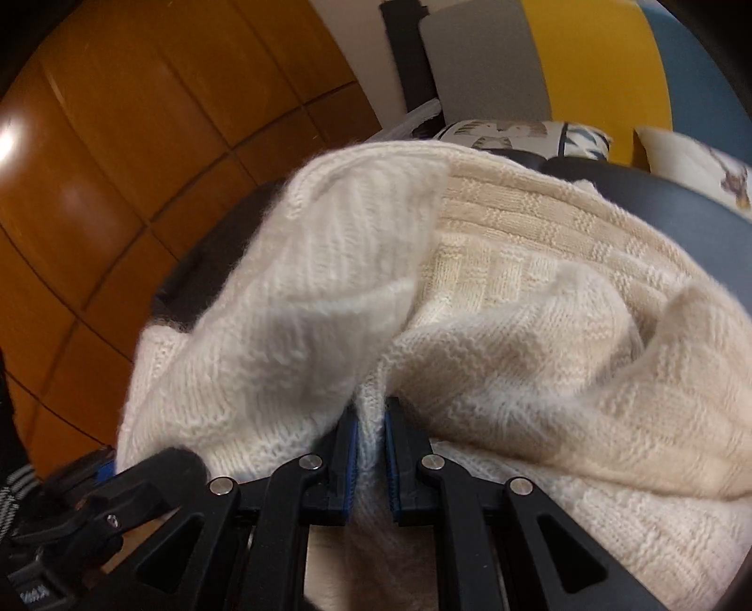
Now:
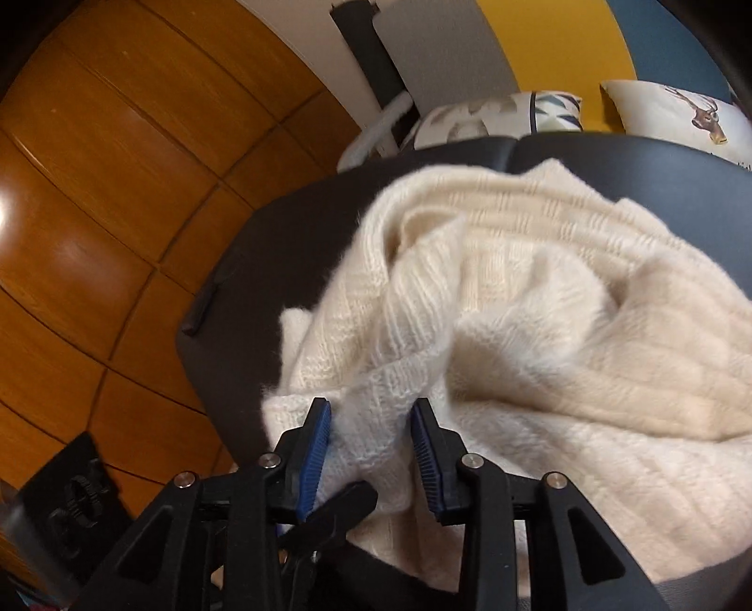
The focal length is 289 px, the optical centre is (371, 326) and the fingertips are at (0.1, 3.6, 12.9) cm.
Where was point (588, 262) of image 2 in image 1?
[622, 290]
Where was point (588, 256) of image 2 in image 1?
[623, 284]
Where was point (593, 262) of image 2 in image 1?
[628, 292]
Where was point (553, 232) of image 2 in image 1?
[584, 250]
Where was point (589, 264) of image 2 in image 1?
[623, 294]
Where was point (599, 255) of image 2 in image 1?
[635, 284]
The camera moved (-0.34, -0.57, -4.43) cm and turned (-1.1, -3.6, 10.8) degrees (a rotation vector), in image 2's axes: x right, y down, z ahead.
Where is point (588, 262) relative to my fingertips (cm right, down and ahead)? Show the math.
Same point in image 1: (622, 290)
Lens distortion: too large to triangulate
Depth by eye ≈ 16.2 cm
Right of the camera ≈ 15.8 cm
Down from the camera ≈ -4.7 cm
From the fingertips = (right, down, depth) - fingertips = (15.8, -4.7, 16.2) - (0.1, 3.6, 12.9) = (15.7, -8.3, 3.3) cm
Between the fingers? no
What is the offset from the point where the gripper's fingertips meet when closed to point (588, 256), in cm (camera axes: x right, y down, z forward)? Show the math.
Same point in image 1: (623, 284)
Lens distortion: too large to triangulate
Depth by eye ≈ 16.2 cm
Right of the camera ≈ 15.8 cm
Down from the camera ≈ -5.1 cm
From the fingertips = (right, down, depth) - fingertips = (15.8, -5.1, 16.2) - (0.1, 3.6, 12.9) = (15.7, -8.7, 3.3) cm
Between the fingers? no
